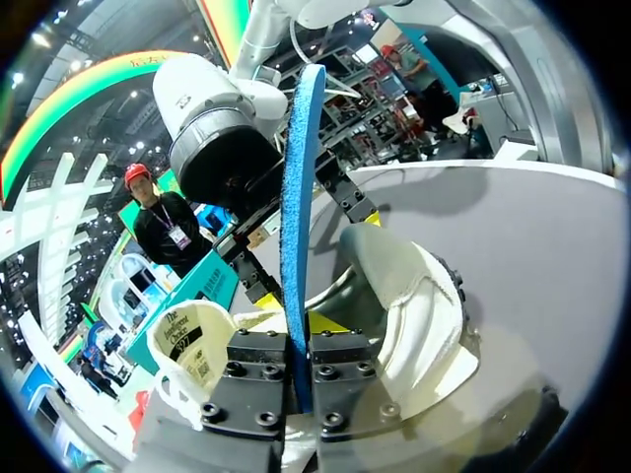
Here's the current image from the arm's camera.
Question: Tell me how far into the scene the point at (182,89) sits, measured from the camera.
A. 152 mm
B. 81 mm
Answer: A

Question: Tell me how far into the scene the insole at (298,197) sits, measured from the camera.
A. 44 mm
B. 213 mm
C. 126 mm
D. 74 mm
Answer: D

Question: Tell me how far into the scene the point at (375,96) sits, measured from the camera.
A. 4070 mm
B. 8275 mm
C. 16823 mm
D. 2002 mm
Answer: D

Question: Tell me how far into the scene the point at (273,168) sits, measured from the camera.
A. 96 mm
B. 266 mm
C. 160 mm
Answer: C

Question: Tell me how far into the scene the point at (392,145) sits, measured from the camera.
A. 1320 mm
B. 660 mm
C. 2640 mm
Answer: C

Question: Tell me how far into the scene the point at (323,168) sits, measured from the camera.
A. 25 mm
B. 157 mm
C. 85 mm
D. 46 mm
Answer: B

